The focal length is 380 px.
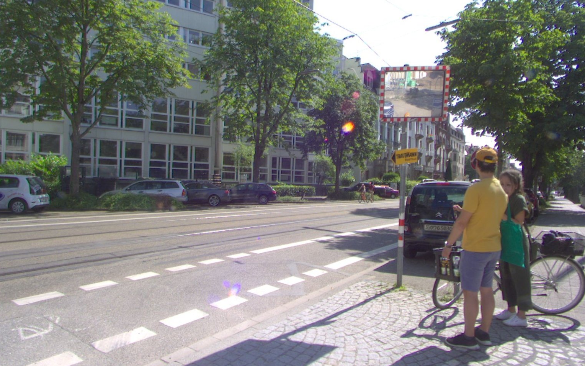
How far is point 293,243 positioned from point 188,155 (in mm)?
29032

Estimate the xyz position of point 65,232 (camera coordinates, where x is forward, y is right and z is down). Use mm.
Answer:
(9865, -5992, 1243)

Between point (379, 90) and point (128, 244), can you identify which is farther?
point (128, 244)

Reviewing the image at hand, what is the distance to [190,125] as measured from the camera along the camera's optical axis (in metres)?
31.8

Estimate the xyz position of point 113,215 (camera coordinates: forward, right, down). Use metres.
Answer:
(15.30, -7.33, 1.28)

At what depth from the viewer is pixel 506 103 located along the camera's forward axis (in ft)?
43.5

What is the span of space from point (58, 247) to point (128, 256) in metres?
1.73

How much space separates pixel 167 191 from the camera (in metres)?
19.7

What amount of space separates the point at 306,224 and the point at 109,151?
26264 mm

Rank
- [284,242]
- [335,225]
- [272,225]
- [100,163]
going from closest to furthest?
[284,242] → [272,225] → [335,225] → [100,163]

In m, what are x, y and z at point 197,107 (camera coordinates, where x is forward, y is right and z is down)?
(32.12, -8.14, -6.20)

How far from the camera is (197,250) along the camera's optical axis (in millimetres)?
7912

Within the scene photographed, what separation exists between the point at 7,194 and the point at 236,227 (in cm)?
916

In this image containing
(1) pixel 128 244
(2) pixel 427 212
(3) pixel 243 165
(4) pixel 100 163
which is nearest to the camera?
(2) pixel 427 212

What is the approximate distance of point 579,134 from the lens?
2209 centimetres

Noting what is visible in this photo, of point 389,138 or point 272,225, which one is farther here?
point 389,138

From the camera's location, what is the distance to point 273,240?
969 cm

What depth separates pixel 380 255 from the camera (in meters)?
8.51

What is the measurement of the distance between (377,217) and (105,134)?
21876 mm

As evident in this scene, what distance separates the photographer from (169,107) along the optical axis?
31.0 metres

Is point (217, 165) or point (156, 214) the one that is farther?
point (217, 165)

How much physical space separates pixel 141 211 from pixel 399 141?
5727cm

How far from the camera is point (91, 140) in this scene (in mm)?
28251
